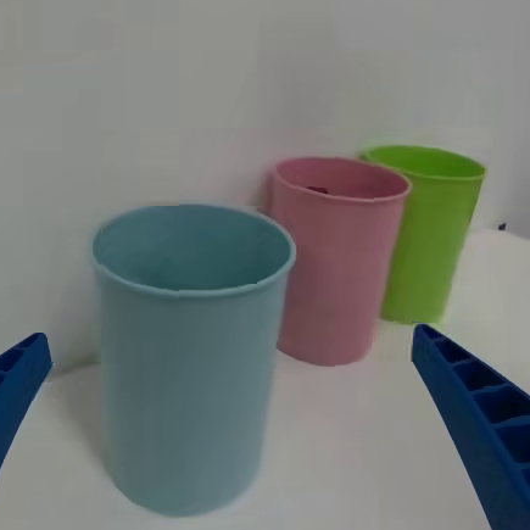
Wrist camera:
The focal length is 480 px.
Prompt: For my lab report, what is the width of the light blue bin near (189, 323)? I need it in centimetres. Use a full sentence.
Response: Side to side, the width of the light blue bin near (189, 323) is about 13.5 centimetres.

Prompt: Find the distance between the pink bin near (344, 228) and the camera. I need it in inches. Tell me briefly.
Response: The depth of the pink bin near (344, 228) is 20.0 inches.

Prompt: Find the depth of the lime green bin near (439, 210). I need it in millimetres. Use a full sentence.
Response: From the viewpoint of this photo, the lime green bin near (439, 210) is 593 millimetres away.

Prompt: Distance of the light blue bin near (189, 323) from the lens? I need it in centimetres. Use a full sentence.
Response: The light blue bin near (189, 323) lies at roughly 31.7 centimetres from the camera.

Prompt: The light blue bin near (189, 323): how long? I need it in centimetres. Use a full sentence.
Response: Tip to tip, the light blue bin near (189, 323) measures about 26.1 centimetres.

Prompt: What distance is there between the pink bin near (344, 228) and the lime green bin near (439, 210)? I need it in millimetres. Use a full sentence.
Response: The vector from the pink bin near (344, 228) to the lime green bin near (439, 210) has a length of 164 millimetres.

